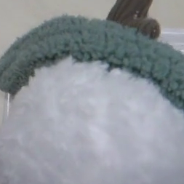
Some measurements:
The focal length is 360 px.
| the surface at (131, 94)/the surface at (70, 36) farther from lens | surface at (70, 36) |
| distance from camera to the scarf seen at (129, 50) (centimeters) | 14.7 |
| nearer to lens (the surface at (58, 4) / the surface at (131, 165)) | surface at (131, 165) |
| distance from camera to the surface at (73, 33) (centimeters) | 16.3 |
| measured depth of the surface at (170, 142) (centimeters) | 13.1 |
